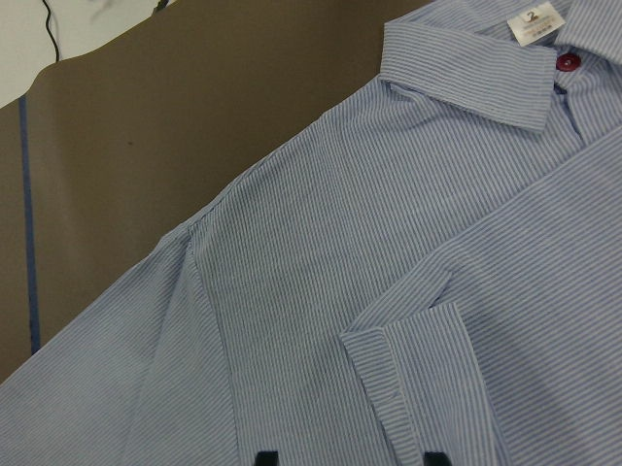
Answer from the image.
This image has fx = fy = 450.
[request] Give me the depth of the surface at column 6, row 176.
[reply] About 43.0 centimeters.
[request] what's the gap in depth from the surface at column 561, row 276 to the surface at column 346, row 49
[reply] About 8.7 centimeters.
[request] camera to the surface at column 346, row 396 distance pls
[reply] About 26.6 centimeters.
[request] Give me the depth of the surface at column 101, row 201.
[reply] About 37.7 centimeters.
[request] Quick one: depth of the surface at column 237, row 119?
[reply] About 34.4 centimeters.
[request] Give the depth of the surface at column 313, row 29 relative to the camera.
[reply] About 33.8 centimeters.
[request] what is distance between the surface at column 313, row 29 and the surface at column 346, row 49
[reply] About 3.5 centimeters.
